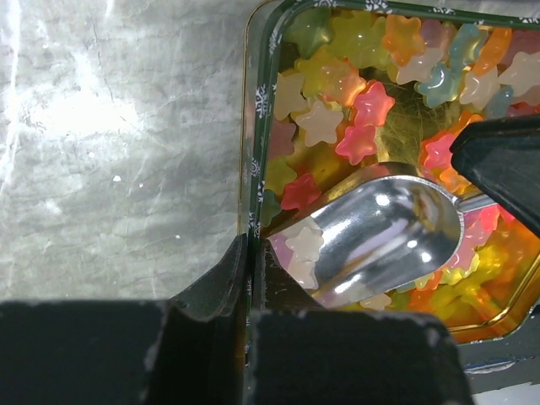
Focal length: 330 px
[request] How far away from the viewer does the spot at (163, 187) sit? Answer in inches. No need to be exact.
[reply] 6
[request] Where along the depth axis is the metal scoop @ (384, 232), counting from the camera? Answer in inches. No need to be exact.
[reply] 7
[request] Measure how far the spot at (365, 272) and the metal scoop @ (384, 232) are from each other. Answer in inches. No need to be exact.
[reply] 1
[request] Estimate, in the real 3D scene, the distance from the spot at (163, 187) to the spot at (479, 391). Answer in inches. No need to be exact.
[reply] 16
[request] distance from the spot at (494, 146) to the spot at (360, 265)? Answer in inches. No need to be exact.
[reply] 4
